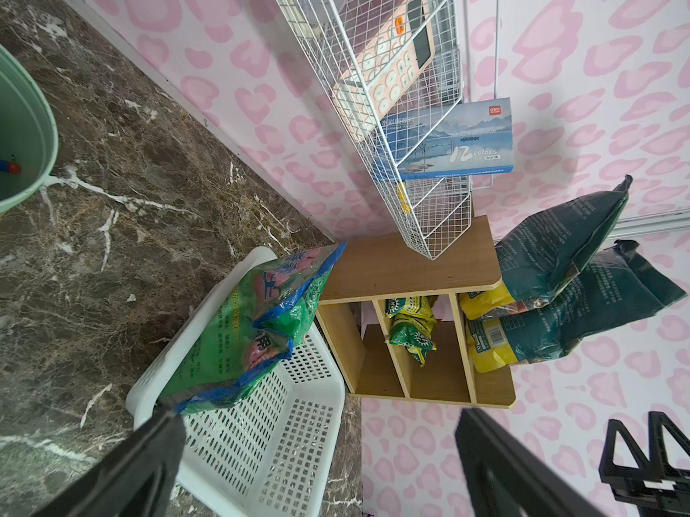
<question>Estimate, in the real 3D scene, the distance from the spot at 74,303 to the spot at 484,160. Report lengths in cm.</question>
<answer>It comes to 50.7 cm.</answer>
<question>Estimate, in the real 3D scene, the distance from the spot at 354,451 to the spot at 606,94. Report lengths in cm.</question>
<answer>It comes to 88.7 cm.</answer>
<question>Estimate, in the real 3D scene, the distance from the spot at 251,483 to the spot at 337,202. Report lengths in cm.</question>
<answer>It comes to 57.0 cm.</answer>
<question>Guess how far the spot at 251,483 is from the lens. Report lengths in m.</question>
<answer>Estimated at 0.454 m.</answer>
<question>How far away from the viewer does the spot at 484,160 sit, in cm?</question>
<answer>About 40.2 cm from the camera.</answer>
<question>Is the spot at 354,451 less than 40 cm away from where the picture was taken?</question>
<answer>No</answer>
